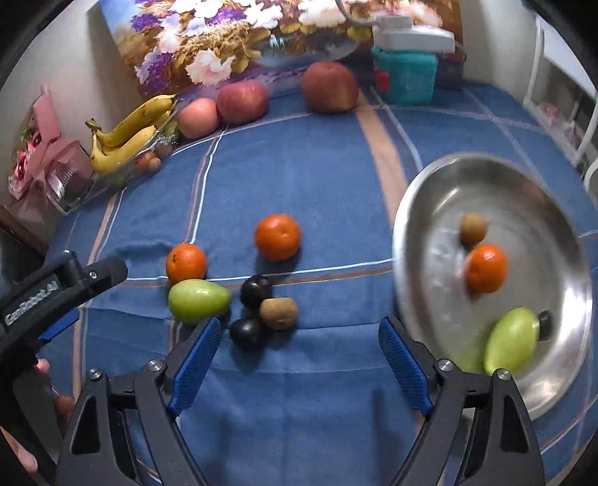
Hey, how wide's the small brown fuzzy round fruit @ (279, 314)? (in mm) ~27 mm
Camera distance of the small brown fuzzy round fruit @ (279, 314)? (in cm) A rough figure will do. ~15 cm
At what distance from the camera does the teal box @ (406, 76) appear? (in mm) ~209 mm
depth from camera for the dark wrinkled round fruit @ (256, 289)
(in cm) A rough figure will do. ~16 cm
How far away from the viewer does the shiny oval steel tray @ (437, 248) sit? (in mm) ~163 mm
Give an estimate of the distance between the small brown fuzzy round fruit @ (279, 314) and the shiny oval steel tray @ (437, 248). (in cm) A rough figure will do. ~14 cm
